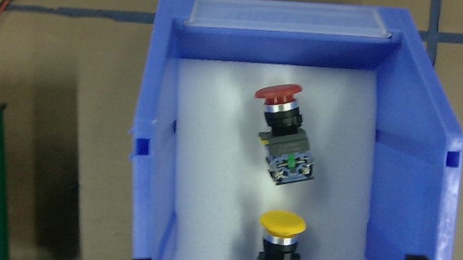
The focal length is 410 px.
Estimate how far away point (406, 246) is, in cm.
30.1
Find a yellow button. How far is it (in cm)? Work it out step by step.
Location: (282, 224)
Edge pixels: (261, 224), (305, 224)
Size in pixels = 305 − 261 = 44 px
Real size ≈ 3.7 cm
Depth = focal length × real size ÷ size in pixels = 410 × 3.7 ÷ 44 = 34.5 cm
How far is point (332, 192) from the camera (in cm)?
36.3
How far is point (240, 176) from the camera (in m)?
0.36
